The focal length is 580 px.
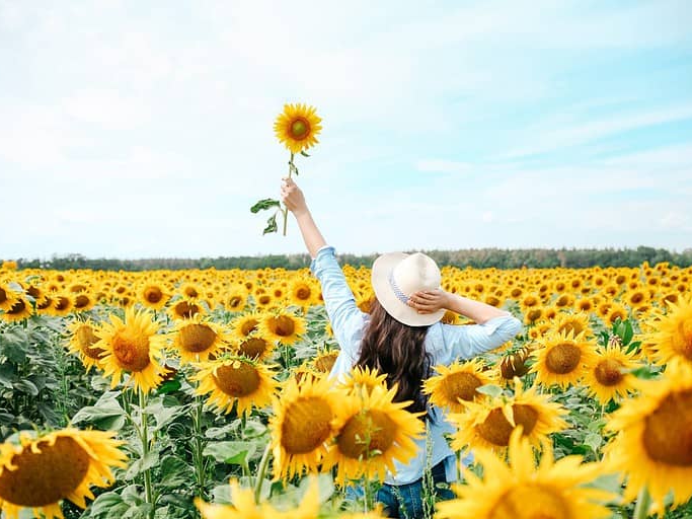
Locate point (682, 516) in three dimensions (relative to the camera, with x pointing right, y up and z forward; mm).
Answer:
(1587, -1212, 2704)

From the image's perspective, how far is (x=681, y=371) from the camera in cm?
127

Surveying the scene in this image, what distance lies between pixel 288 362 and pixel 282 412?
475 cm

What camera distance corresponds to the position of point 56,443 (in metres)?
1.70

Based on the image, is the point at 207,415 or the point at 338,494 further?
the point at 207,415

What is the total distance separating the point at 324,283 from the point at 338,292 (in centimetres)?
12

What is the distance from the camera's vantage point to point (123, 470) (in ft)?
12.6

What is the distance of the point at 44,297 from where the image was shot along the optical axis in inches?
282

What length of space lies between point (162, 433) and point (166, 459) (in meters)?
0.86

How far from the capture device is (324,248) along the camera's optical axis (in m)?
3.99

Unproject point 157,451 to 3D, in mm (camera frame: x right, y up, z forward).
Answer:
(-1002, -1022, 3126)

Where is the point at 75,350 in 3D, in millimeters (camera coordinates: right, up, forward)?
(-2255, -757, 4918)

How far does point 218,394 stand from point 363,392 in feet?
4.68

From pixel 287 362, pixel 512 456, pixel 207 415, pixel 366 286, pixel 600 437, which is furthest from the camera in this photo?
pixel 366 286

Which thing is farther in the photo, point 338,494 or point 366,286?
point 366,286

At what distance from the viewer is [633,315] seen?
954 centimetres

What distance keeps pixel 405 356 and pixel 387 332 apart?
180mm

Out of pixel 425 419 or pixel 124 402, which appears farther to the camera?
pixel 124 402

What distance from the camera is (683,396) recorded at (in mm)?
1274

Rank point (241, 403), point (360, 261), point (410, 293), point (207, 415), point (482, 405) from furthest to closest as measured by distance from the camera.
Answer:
1. point (360, 261)
2. point (207, 415)
3. point (410, 293)
4. point (241, 403)
5. point (482, 405)

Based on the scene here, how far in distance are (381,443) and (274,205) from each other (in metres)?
2.69

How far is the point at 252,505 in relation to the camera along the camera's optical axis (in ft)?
3.41

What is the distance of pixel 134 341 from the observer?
115 inches
